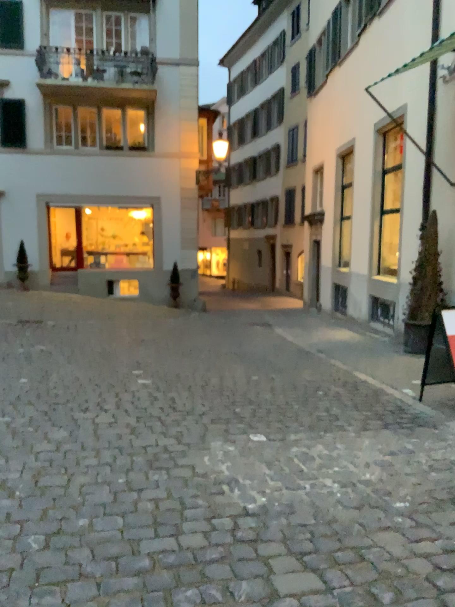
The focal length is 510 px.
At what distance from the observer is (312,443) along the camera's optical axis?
383cm

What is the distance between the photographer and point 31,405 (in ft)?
14.1

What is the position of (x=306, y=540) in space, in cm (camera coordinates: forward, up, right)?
(245, -117, 38)

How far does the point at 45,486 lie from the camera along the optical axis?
112 inches

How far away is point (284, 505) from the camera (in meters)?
2.81

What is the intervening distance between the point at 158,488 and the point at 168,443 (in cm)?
71

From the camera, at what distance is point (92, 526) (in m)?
2.45

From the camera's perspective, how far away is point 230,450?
11.6ft

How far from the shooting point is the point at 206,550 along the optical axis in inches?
91.0

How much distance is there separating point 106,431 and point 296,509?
1.63 m

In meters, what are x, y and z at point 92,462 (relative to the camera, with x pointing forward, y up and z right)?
(3.20, -1.04, -0.84)

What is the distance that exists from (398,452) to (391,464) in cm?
27

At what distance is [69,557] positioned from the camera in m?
2.20

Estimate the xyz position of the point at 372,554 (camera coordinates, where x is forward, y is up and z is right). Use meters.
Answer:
(2.37, -1.19, 0.67)

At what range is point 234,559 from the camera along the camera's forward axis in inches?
88.8
